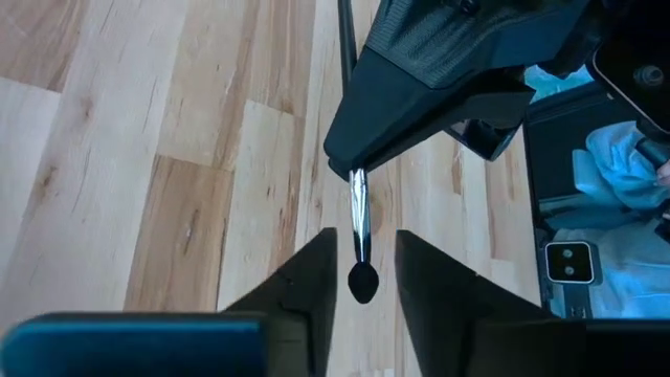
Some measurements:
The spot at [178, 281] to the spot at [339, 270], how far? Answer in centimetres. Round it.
10 cm

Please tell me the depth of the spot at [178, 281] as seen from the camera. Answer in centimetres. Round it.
17 cm

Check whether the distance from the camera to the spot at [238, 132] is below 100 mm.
no

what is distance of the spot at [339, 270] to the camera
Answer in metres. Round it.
0.23 m

